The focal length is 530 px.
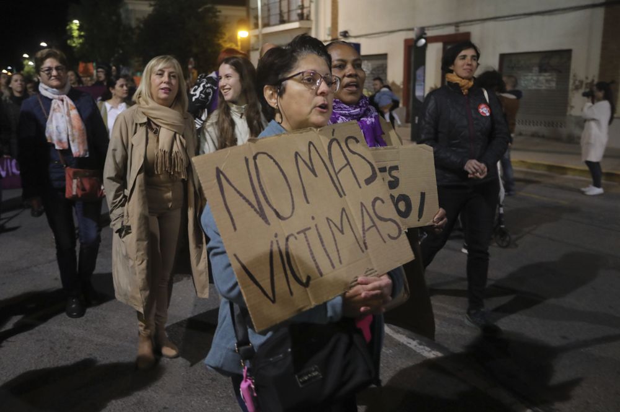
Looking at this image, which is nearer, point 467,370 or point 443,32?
point 467,370

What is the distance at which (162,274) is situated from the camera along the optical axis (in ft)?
11.8

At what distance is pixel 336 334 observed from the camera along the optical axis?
164cm

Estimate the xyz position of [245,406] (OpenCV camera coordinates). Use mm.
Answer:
(-226, 706, 1877)

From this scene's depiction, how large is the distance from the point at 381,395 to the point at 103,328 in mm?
2295

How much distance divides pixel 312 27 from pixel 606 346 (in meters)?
24.3

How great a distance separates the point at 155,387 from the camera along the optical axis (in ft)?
10.9

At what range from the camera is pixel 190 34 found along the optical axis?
3350 cm

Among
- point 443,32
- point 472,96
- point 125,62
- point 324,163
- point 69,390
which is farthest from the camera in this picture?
point 125,62

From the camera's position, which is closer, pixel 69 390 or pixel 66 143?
pixel 69 390

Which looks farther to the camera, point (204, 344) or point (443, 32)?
point (443, 32)

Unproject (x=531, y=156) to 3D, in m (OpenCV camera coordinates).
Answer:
(5.32, -1.19, 12.83)

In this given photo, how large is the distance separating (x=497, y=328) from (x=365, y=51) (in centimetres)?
2022

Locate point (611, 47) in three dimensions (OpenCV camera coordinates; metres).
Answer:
(7.99, -4.20, 14.10)

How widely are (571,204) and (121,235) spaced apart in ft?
23.5

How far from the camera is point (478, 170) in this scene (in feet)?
12.3

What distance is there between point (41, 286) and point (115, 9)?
41244mm

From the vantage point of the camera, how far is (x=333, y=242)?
157cm

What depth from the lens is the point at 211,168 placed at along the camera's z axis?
1471 mm

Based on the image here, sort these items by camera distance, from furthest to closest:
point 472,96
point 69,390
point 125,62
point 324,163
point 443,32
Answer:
point 125,62 > point 443,32 > point 472,96 > point 69,390 > point 324,163

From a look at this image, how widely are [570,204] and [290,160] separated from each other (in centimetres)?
773

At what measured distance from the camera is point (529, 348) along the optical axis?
3701mm

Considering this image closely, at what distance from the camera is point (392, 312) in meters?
2.29
